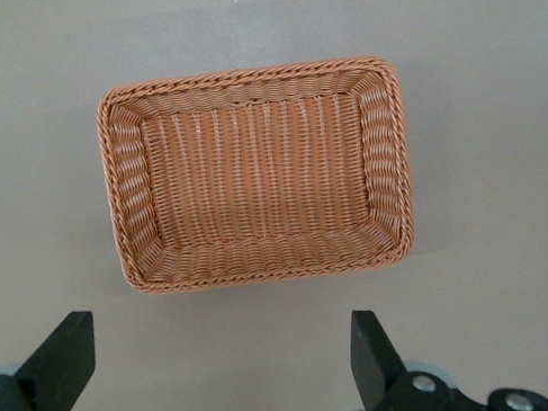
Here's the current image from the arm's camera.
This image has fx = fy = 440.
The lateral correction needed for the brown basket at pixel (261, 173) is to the right.
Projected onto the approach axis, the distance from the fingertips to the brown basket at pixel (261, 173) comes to 38.4 cm.
